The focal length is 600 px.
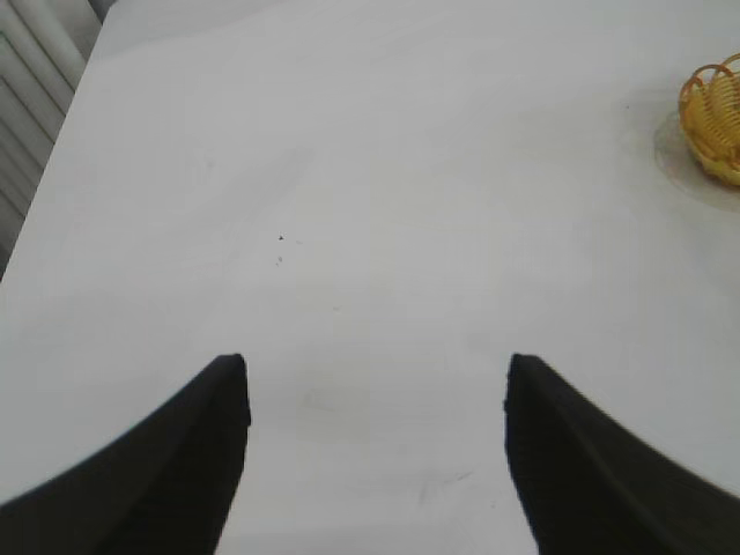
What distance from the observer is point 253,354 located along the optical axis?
383 millimetres

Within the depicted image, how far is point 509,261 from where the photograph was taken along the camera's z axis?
0.406m

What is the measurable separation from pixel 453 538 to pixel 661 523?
267 mm

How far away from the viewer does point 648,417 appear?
0.333 metres

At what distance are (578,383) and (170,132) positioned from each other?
1.268ft

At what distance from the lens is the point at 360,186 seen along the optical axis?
459 millimetres

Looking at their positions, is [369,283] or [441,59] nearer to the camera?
[369,283]

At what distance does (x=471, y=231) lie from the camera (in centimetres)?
42.4

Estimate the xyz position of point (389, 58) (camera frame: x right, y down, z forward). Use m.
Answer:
(0.010, -0.188, 0.551)

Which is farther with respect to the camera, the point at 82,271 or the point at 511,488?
the point at 82,271

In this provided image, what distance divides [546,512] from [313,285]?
318 mm

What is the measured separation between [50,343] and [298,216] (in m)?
0.188

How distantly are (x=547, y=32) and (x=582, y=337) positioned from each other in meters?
0.319

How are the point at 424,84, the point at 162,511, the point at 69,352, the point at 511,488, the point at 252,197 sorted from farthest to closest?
1. the point at 424,84
2. the point at 252,197
3. the point at 69,352
4. the point at 511,488
5. the point at 162,511

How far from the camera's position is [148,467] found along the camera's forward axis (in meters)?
0.079

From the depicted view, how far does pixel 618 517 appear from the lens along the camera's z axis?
2.86 inches

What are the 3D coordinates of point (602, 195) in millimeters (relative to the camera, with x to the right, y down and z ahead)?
(162, -48, 432)

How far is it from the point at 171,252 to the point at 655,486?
1.340 ft

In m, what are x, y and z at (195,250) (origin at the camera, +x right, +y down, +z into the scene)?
(-0.133, -0.009, 0.437)

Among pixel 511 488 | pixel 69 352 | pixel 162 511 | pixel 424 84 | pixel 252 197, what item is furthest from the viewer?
pixel 424 84

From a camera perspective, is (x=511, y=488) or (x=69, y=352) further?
(x=69, y=352)

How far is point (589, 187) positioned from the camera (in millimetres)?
438

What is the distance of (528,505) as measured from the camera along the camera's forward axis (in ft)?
0.359
